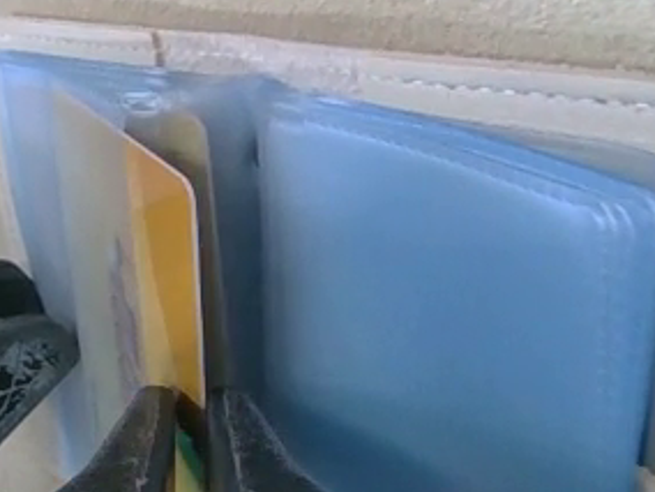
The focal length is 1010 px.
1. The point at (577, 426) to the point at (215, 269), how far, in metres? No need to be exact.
0.05
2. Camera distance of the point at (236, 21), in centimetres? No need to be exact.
15
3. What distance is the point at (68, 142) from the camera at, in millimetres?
170
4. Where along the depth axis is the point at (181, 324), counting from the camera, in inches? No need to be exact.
6
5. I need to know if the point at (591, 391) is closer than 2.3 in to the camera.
no
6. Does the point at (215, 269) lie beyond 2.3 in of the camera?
yes
